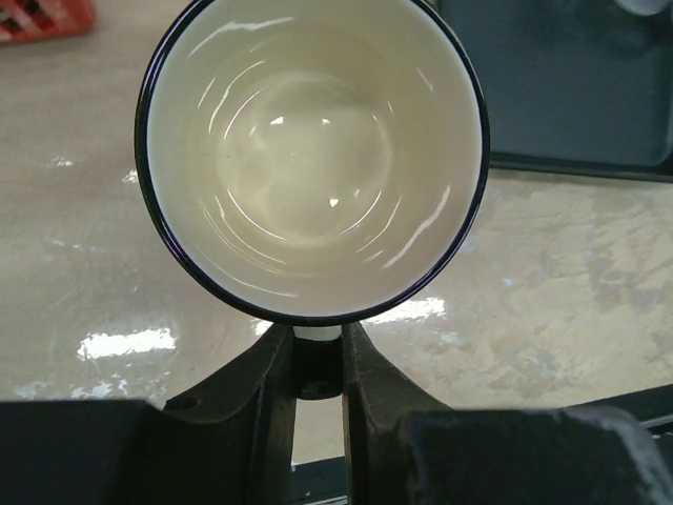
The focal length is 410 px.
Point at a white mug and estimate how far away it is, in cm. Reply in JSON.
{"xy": [311, 132], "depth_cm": 13.0}
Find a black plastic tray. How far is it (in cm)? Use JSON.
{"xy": [575, 73], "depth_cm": 30.6}
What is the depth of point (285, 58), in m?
0.121
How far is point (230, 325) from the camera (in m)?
0.258
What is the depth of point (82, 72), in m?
0.227
